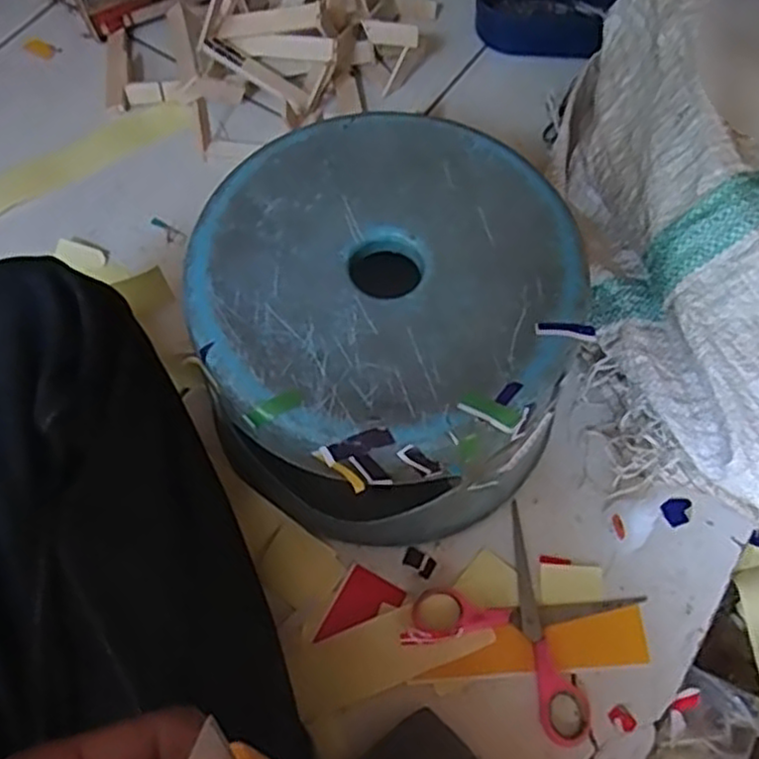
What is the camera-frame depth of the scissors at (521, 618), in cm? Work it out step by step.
Edge pixels: (422, 594), (588, 734)
Physical span across the view: about 14.4 cm
Apparent span = sqrt((588 - 422)^2 + (734 - 594)^2) = 217 px
Focal length: about 730 px
Depth = focal length * physical span / apparent span = 730 * 14.4 / 217 = 48.4 cm
